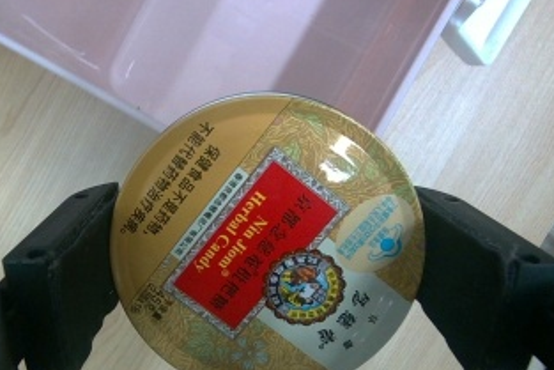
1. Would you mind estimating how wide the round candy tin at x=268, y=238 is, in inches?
approx. 2.6 inches
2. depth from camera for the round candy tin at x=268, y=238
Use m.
approx. 0.081 metres
